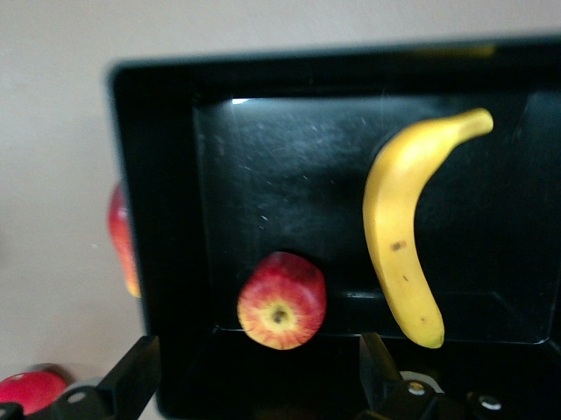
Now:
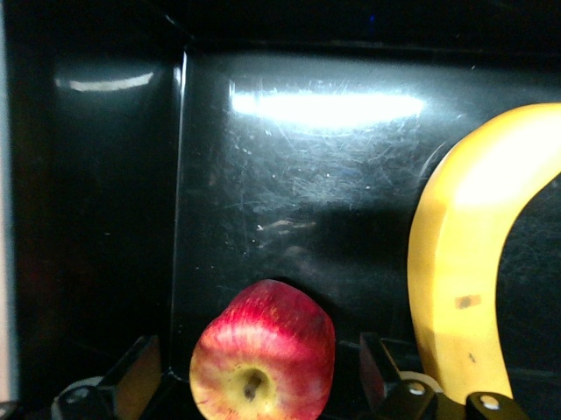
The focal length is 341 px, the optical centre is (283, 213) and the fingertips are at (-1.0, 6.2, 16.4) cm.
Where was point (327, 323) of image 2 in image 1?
[318, 273]
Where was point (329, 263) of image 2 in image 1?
[314, 235]
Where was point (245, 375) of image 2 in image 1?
[274, 310]
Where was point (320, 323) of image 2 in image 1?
[313, 273]
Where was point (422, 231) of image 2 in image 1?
[368, 207]
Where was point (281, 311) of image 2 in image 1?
[289, 269]
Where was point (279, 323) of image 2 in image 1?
[289, 277]
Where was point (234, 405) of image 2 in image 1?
[270, 328]
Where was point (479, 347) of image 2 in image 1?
[409, 272]
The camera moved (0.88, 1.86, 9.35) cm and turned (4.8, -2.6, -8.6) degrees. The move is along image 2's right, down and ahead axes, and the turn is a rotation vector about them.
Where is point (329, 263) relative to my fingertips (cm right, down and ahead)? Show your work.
In image 1: (314, 235)
Lens distortion: small
Without the rotation = (314, 235) rotated by (-4.8, 2.6, 8.6) degrees = (324, 270)
Shift in y = 270 - 263 = 7 px, too small to triangulate
Estimated depth: about 19.7 cm
Right of the camera = (x - centre x) * depth / focal length = (329 - 283) * 19.7 / 341 = 2.7 cm
Down from the camera = (y - centre y) * depth / focal length = (263 - 213) * 19.7 / 341 = 2.9 cm
Offset = (right, down, depth) - fingertips = (2.7, 2.9, 19.7) - (-1.0, 6.2, 16.4) = (3.7, -3.3, 3.3) cm
Between the fingers? no
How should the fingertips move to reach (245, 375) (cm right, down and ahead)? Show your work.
In image 1: (274, 310)
Lens distortion: small
Without the rotation = (274, 310) rotated by (-4.8, 2.6, 8.6) degrees = (272, 340)
Shift in y = 340 - 375 = -35 px
Pixels from centre = 340 - 213 = 127 px
Depth = (focal length * move down - pixels from centre * move ahead) / shift = (341 * 1.86 - 127 * 9.35) / (-35) = (634.26 - 1187.45) / (-35) = -553.19 / (-35) = 15.8 cm
Right of the camera = (x - centre x) * depth / focal length = (245 - 283) * 15.8 / 341 = -1.8 cm
Down from the camera = (y - centre y) * depth / focal length = (375 - 213) * 15.8 / 341 = 7.5 cm
Offset = (right, down, depth) - fingertips = (-1.8, 7.5, 15.8) - (-1.0, 6.2, 16.4) = (-0.8, 1.3, -0.6) cm
Between the fingers? maybe
